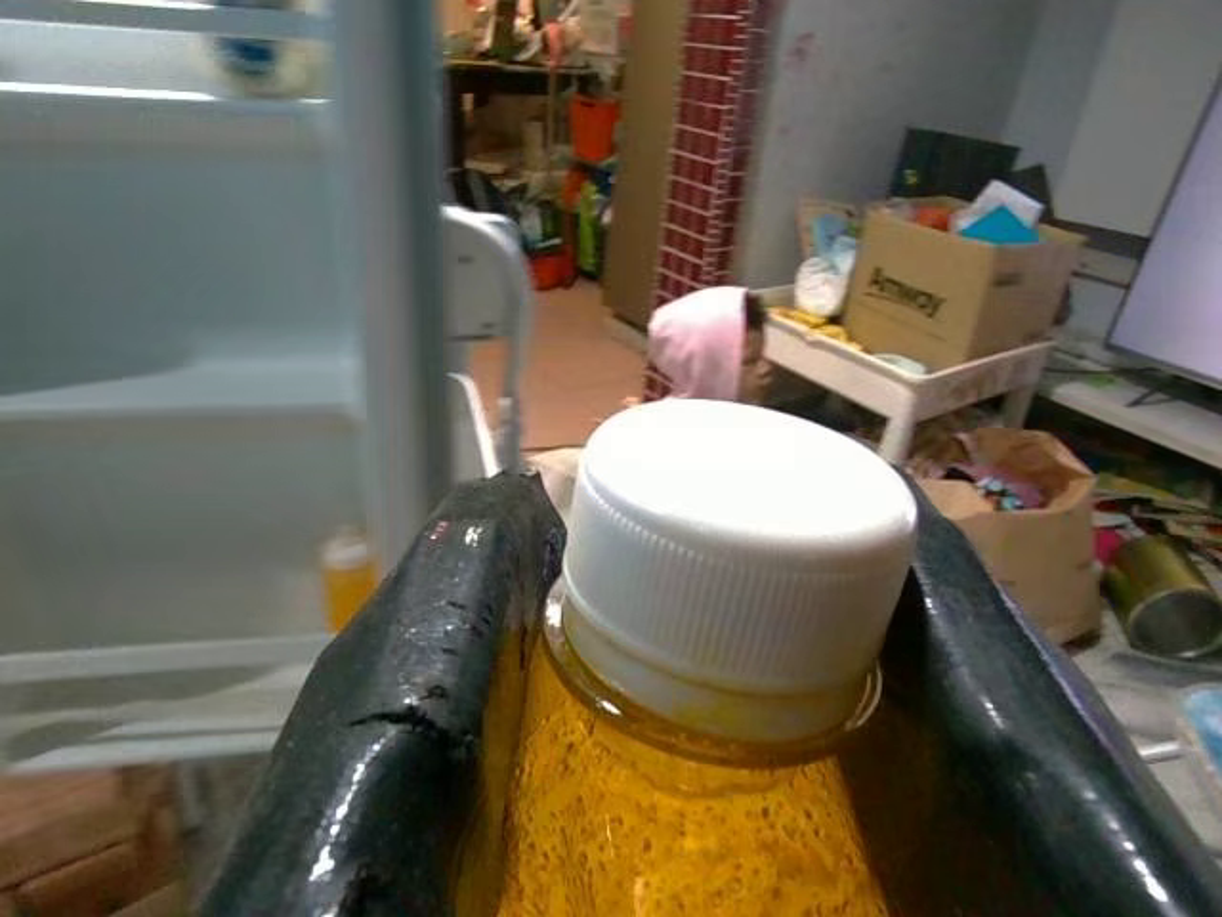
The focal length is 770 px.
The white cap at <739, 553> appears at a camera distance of 0.058 meters.
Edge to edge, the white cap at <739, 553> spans 0.028 meters.
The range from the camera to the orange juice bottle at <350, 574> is 0.662 meters.
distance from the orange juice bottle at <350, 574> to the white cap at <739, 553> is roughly 0.654 meters
